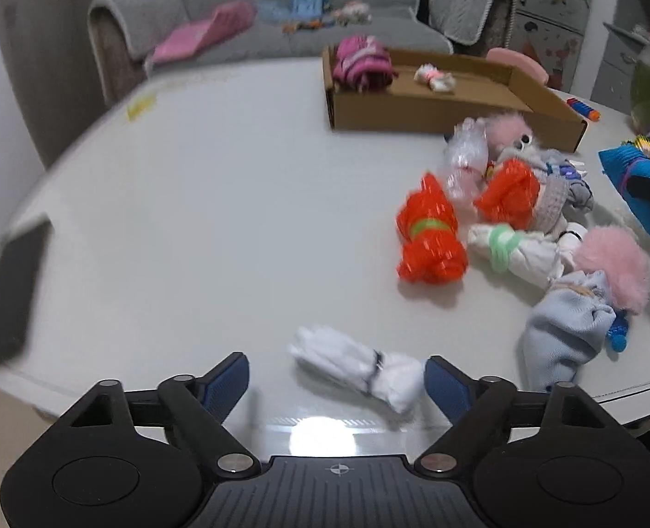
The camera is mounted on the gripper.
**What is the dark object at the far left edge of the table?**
It is a flat, dark, rectangular object that looks like a phone.

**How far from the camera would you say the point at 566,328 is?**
14.3 cm

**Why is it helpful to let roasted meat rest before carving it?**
Resting helps the meat hold on to its juices, so less runs out when it is cut.

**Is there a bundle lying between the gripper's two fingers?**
Yes, a white bundle tied with a dark band lies between them.

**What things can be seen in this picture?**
A table, a shallow cardboard box, tied-up bundles of cloth and plastic, pink fluffy balls, a sofa and a gripper.

